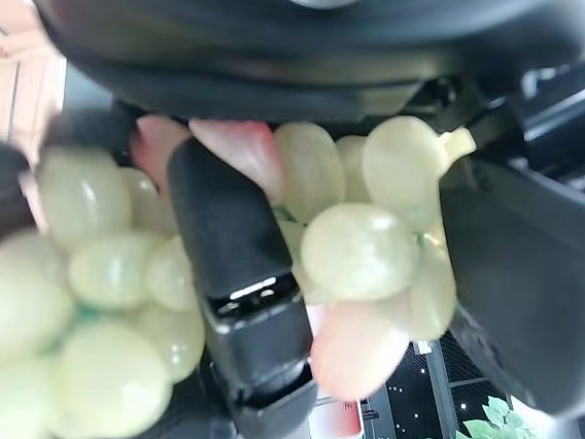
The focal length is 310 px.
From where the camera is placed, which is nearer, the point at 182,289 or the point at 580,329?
the point at 580,329

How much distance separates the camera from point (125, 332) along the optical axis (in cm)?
9.4

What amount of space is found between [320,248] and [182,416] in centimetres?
8.3

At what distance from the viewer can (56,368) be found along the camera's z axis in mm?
89

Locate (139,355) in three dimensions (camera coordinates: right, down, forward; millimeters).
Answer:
(-43, 38, 90)

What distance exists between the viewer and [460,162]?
6.8cm

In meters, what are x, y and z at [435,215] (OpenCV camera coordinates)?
(0.036, -0.001, 0.075)

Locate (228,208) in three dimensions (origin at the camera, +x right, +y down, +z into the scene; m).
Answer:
(-0.017, -0.003, 0.086)

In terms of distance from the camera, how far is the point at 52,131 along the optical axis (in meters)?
0.099

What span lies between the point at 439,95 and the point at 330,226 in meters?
0.035

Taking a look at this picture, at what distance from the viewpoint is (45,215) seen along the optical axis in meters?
0.099

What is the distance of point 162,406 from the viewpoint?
0.096 metres

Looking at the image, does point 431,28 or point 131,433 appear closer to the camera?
point 431,28

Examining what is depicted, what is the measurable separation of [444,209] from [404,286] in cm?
2.3

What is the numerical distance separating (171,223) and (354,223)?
64 millimetres

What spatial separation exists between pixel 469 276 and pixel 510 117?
0.041 metres

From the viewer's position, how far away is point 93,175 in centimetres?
9.5

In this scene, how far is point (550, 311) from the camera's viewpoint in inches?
2.50

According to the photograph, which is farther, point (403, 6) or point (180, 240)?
point (180, 240)

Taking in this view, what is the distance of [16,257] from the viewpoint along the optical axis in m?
0.094

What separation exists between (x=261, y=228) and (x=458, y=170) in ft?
0.172
